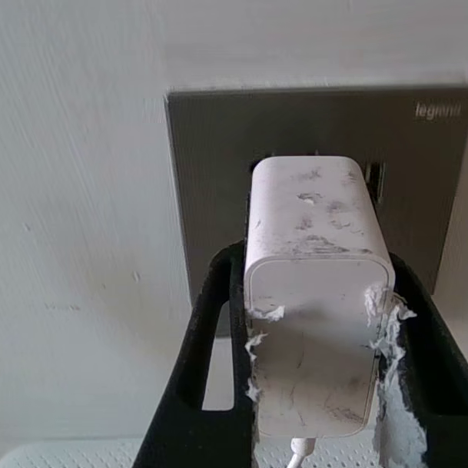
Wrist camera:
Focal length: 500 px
Prompt: With the camera at the origin and axes x right, y down, z forward, what are the coordinates of the white adapter in mm?
Response: (10, -4, 97)

Prompt: Taking the camera as the origin, where is the dark grey wall socket? Express it as x, y, z in mm along x right, y down, z forward.
Response: (38, -46, 148)

